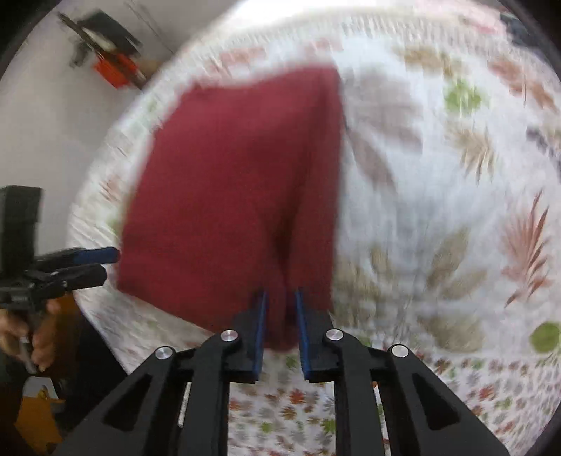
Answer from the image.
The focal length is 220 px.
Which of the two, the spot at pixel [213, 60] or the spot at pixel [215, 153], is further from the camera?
the spot at pixel [213, 60]
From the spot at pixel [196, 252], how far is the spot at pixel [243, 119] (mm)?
~138 mm
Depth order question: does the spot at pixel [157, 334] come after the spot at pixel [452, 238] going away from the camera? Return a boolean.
true
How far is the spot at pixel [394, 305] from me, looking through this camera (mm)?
~136 mm
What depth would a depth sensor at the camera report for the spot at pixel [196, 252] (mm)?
~172 mm
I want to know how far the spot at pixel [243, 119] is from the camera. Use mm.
~191 mm
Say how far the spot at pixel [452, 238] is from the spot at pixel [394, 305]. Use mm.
~71 mm
